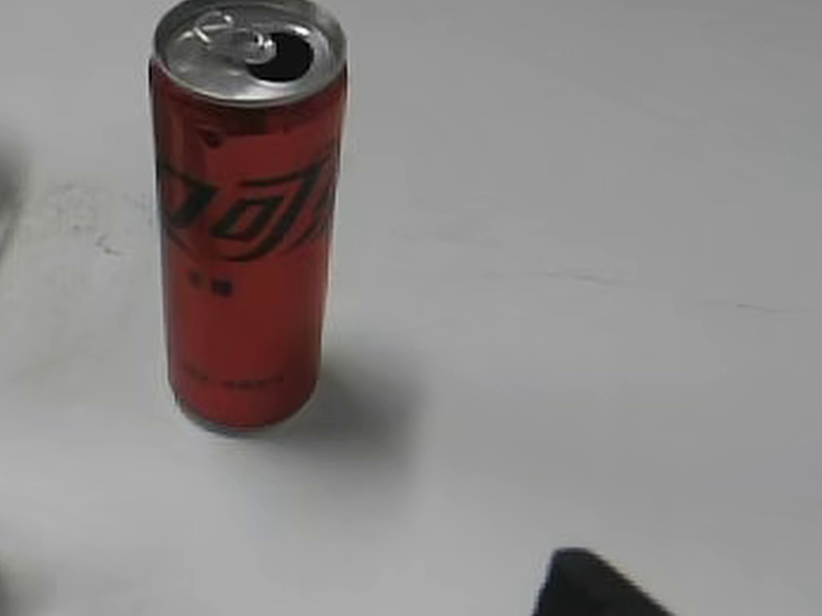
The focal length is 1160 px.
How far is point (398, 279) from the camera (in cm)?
46.3
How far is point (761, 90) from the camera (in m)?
0.55
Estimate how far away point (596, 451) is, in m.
0.41
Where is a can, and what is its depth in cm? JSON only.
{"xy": [249, 60], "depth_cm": 31.5}
